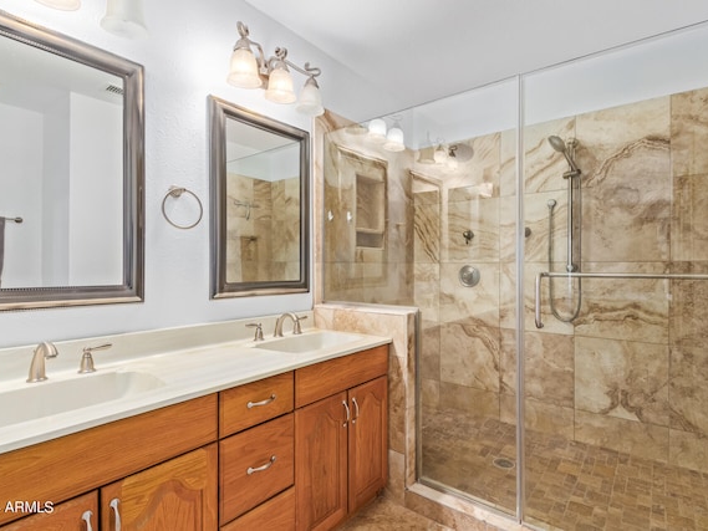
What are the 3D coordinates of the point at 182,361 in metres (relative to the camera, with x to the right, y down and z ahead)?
(-0.67, 0.37, 1.51)

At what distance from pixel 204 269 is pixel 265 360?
1.86 feet

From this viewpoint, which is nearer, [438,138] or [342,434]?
[342,434]

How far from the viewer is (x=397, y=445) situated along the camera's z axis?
1.93 m

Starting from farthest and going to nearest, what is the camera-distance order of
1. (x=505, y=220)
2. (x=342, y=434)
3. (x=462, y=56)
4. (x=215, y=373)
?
(x=462, y=56), (x=505, y=220), (x=342, y=434), (x=215, y=373)

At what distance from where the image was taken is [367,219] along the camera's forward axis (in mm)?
2444

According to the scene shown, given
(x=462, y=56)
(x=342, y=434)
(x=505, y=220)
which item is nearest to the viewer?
(x=342, y=434)

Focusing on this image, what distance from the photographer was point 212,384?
118 centimetres

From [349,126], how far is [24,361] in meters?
2.00

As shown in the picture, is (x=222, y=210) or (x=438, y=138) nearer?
(x=222, y=210)

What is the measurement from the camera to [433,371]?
213 centimetres

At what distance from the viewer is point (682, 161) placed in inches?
68.9

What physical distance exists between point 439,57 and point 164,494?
2.63 m

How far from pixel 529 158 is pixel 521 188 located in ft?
0.59

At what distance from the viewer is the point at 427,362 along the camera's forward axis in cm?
208

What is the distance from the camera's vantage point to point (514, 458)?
183 cm

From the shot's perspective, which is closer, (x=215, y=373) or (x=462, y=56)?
(x=215, y=373)

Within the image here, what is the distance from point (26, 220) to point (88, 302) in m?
0.33

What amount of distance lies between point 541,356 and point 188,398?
1.72 metres

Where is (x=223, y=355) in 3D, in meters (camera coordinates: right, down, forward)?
(-0.54, 0.37, 1.61)

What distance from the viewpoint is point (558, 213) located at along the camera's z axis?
2.04m

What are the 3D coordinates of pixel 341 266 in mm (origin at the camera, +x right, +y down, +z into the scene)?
(-76, 8, 2400)

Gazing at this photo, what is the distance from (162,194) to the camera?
1633mm
